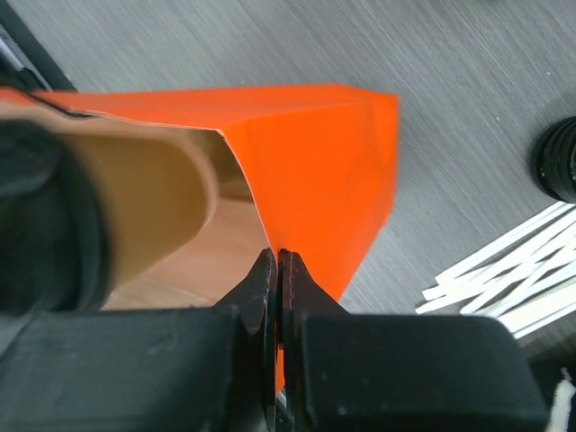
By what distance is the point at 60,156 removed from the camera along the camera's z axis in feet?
0.411

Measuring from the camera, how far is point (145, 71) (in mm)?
432

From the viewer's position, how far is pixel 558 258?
1.282 feet

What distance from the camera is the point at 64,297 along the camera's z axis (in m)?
0.123

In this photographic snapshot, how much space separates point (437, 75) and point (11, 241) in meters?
0.402

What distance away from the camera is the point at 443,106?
1.270ft

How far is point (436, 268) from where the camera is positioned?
42.0cm

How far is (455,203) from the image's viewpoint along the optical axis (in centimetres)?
40.4

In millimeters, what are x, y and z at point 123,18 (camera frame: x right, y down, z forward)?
(-201, -240, 424)

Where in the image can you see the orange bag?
[316, 153]

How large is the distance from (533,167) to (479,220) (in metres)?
0.079

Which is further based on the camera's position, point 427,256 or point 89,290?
point 427,256

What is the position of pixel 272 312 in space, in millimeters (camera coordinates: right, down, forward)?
(-4, 24, 87)

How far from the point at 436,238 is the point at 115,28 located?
464mm

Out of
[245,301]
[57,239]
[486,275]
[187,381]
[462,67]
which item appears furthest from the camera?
[486,275]

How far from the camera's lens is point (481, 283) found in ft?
1.344

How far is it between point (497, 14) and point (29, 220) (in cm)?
44.4

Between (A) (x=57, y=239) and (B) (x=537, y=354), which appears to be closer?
(A) (x=57, y=239)
